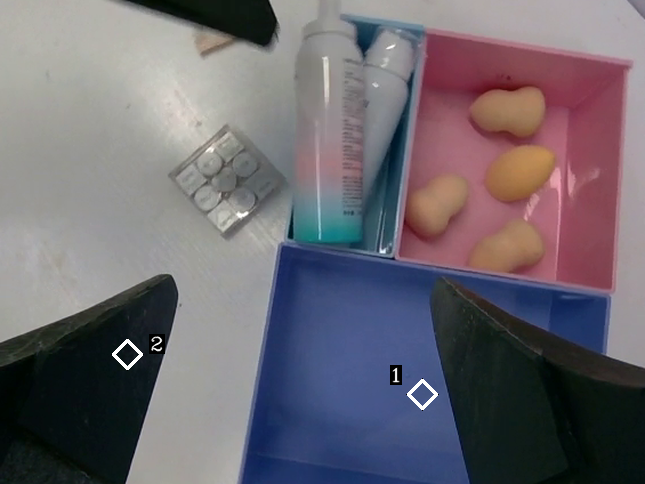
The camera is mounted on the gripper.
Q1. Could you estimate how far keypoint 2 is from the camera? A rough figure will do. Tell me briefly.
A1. The estimated depth of keypoint 2 from the camera is 115mm.

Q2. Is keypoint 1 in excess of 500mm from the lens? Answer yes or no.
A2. No

